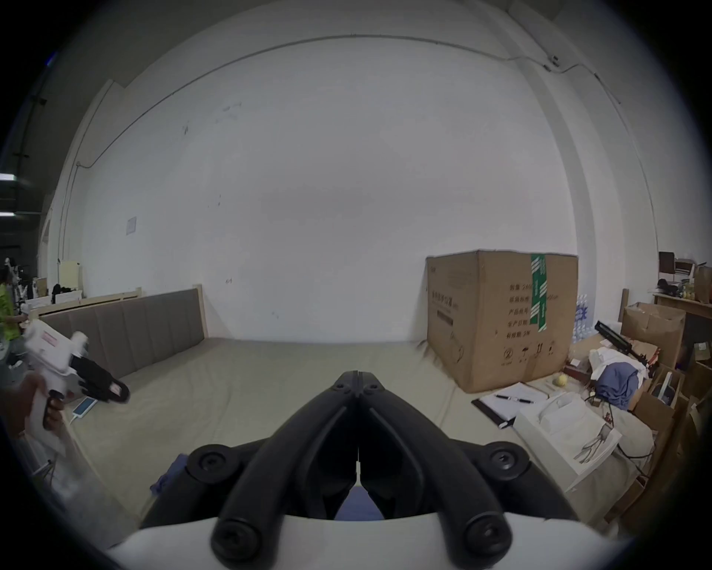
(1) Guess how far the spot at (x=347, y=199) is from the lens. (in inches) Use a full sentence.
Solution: From the viewpoint of this photo, the spot at (x=347, y=199) is 46.2 inches away.
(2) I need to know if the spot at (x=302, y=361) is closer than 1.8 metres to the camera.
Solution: Yes.
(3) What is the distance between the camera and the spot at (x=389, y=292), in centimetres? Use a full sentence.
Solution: The z-distance from the camera to the spot at (x=389, y=292) is 120.9 centimetres.
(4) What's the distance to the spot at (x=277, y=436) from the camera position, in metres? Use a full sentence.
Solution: The estimated depth of the spot at (x=277, y=436) from the camera is 0.056 metres.
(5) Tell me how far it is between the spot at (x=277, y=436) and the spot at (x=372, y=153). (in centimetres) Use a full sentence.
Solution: The distance separating the spot at (x=277, y=436) and the spot at (x=372, y=153) is roughly 139.5 centimetres.
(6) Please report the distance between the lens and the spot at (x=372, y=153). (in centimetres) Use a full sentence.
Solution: From the viewpoint of this photo, the spot at (x=372, y=153) is 114.2 centimetres away.
